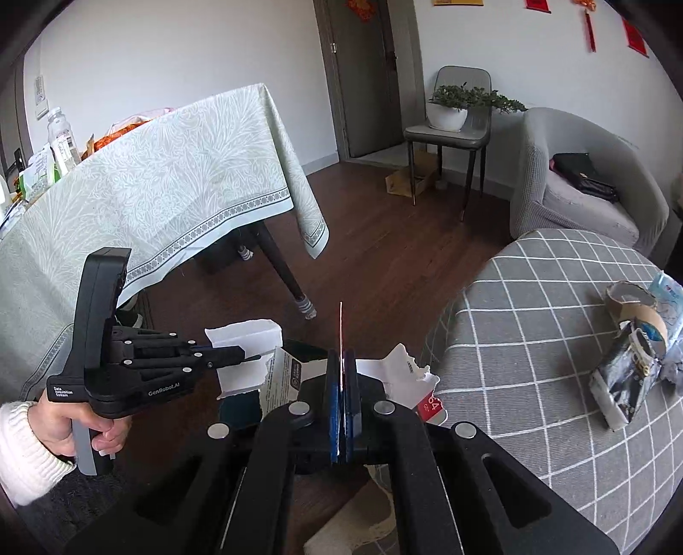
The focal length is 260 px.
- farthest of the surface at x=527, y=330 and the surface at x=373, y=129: The surface at x=373, y=129
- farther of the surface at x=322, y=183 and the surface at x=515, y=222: The surface at x=322, y=183
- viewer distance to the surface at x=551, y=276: 19.2 cm
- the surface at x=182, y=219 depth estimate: 41.6 cm
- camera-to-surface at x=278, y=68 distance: 138.2 cm
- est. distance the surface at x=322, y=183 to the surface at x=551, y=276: 184.7 cm
